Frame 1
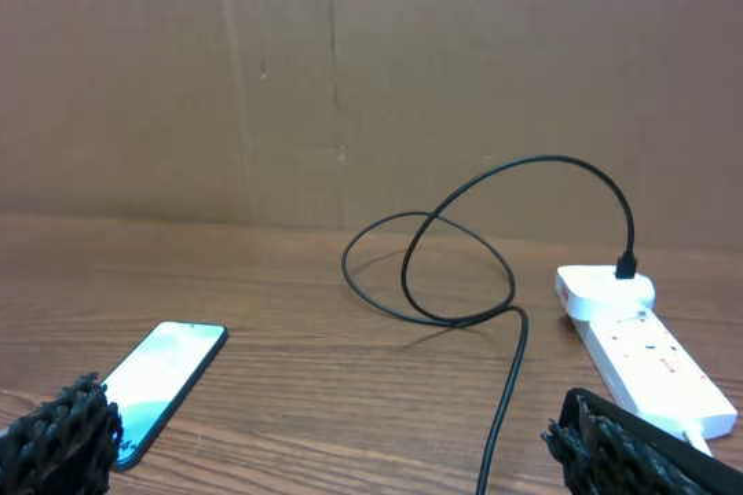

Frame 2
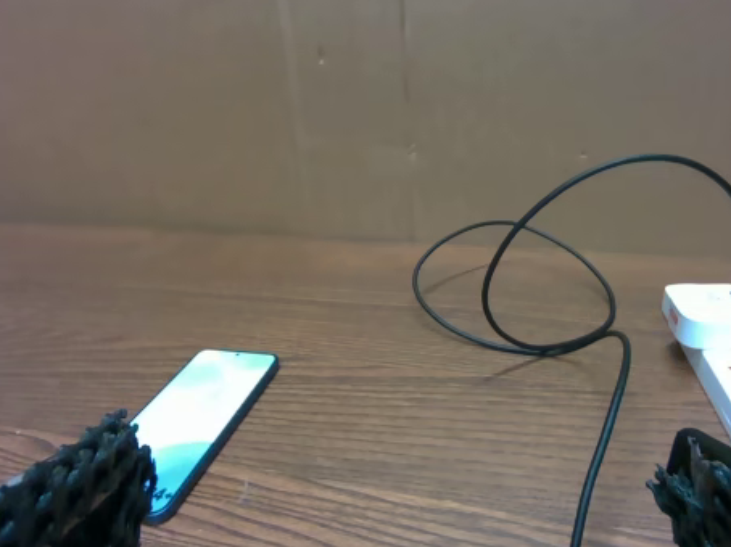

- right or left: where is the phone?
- left
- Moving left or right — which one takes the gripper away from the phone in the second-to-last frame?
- right
